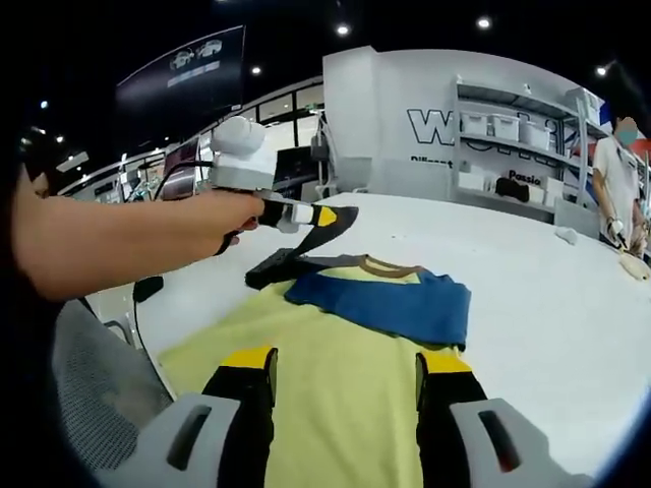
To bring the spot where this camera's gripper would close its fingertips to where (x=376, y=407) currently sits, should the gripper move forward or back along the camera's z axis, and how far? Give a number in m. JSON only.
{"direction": "forward", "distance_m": 0.048}

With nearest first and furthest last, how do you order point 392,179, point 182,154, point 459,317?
point 459,317 → point 182,154 → point 392,179

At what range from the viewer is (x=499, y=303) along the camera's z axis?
289mm

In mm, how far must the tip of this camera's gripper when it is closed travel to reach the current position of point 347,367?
124

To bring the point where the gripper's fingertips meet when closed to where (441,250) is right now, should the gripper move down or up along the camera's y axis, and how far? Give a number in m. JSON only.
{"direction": "up", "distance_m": 0.065}

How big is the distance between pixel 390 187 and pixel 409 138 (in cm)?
144.6

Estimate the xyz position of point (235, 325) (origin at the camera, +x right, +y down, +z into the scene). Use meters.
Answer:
(-0.154, 0.108, 0.288)

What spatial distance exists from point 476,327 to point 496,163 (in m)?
2.595

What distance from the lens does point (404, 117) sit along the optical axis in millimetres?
2180

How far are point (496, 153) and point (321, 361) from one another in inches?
109.74

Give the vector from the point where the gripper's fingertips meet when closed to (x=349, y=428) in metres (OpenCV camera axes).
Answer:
(0.000, 0.111, 0.028)

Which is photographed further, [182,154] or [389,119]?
[389,119]

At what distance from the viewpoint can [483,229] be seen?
61.5 cm

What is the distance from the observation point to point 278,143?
365.4cm

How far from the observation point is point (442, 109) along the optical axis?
6.264 ft

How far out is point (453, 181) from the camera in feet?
5.874

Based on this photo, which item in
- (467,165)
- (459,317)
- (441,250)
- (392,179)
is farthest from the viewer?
(467,165)

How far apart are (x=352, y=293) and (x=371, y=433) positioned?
0.223 m

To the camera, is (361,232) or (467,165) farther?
(467,165)

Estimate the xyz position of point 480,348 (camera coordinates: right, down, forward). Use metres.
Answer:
(0.190, 0.124, 0.219)

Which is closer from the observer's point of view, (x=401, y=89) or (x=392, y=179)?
(x=392, y=179)

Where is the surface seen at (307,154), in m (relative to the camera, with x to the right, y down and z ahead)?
(-0.469, -1.607, 3.148)

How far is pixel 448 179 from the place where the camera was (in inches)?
47.35

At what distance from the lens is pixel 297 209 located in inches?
10.85

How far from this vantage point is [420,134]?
2190 mm

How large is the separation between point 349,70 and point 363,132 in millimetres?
928

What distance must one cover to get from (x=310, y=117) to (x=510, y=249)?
370.8cm
